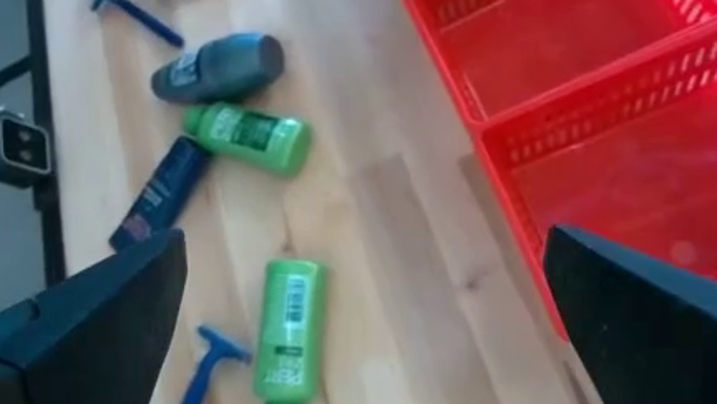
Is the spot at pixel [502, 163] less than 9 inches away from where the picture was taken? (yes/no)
no

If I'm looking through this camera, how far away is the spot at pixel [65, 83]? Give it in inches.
It's about 18.3 inches away.

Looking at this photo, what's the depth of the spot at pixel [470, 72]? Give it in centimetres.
Estimated at 34.9 centimetres.

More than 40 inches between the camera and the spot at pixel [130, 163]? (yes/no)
no

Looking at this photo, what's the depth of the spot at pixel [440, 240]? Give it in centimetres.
Around 33.0 centimetres.

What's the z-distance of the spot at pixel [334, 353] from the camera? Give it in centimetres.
Around 33.3 centimetres.

